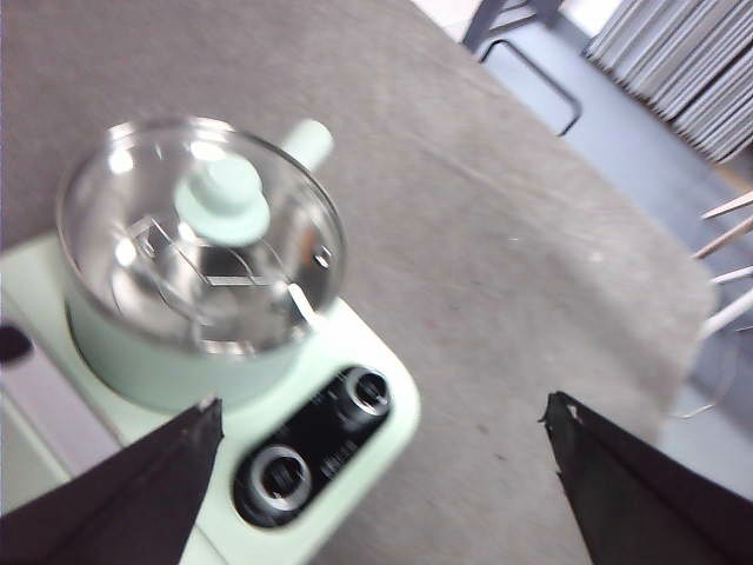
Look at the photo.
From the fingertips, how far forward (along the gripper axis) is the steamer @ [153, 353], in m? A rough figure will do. ~0.13 m
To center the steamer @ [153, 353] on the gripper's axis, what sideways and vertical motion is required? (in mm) 116 mm to the left, then 55 mm down
